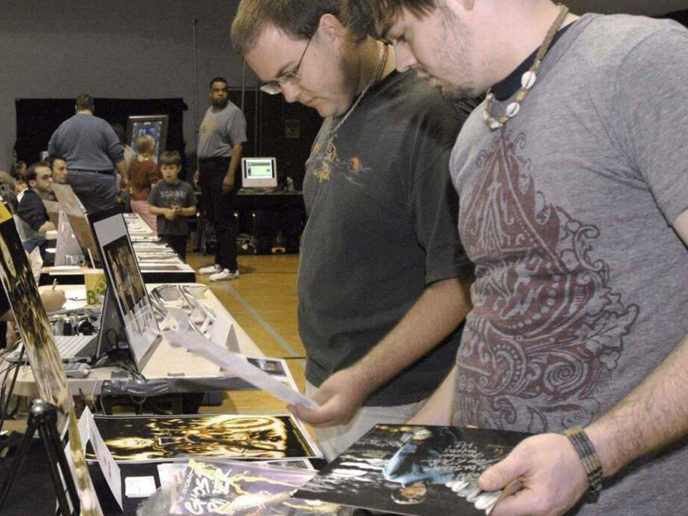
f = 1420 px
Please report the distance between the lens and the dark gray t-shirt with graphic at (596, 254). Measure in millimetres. around 1739 millimetres
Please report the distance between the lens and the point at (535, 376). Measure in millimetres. around 1807 millimetres
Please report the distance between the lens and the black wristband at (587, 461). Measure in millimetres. around 1670 millimetres
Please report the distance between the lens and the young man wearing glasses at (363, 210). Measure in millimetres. around 2481 millimetres
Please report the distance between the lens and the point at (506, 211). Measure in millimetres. around 1829 millimetres
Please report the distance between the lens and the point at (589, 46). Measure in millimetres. around 1776 millimetres
